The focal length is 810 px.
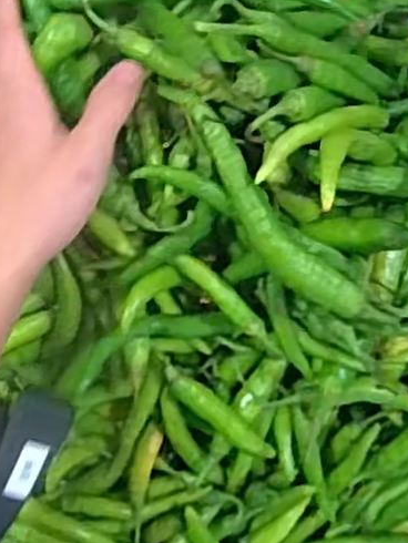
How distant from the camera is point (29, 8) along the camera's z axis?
16.76 inches

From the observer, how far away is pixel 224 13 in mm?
427

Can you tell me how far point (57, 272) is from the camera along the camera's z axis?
0.49m

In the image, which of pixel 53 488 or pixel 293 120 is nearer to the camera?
pixel 293 120

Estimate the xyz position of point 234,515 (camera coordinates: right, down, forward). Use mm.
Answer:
(21, 170, 598)

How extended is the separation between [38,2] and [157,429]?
289mm

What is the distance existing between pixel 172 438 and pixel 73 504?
0.288ft

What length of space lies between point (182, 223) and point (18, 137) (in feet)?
0.32

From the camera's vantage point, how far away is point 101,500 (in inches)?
22.68

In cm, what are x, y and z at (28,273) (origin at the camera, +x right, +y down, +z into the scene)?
(-8.4, 0.0, 39.1)

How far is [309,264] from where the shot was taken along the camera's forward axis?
15.94 inches

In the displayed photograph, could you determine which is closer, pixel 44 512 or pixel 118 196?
pixel 118 196

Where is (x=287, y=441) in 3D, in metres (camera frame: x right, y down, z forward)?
(0.056, 0.113, 0.566)

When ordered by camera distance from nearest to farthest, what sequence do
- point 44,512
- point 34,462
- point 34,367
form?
point 34,462
point 34,367
point 44,512

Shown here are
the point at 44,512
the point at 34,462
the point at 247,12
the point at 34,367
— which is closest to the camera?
the point at 34,462

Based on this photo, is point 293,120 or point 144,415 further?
point 144,415

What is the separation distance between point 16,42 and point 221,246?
164 millimetres

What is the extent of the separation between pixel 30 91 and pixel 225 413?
0.789 feet

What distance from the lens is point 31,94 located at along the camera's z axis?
1.307 feet

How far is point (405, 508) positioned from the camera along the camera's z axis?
2.013 feet

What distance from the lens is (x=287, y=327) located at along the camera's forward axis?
480mm

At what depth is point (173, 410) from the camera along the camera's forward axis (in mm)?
551

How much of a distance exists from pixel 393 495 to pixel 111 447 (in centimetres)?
20.5
